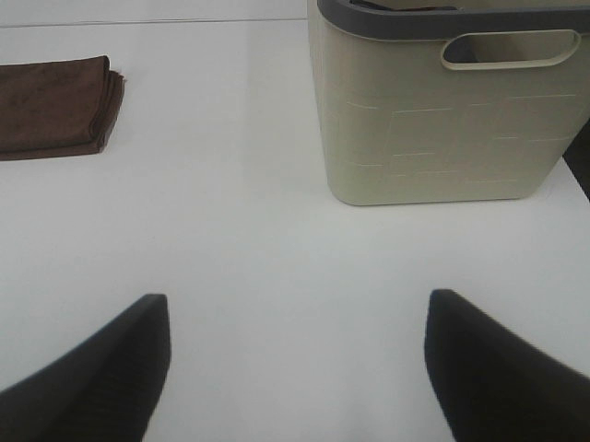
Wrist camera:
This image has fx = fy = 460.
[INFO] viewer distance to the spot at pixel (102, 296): 40.5 cm
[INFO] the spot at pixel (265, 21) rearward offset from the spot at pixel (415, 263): 28.5 cm
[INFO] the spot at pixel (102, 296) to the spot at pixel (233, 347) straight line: 12.7 cm
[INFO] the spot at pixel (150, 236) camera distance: 44.7 cm
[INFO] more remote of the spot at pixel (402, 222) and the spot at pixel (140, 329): the spot at pixel (402, 222)
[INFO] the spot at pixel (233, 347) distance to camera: 37.5 cm
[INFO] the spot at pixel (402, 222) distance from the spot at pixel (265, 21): 42.1 cm
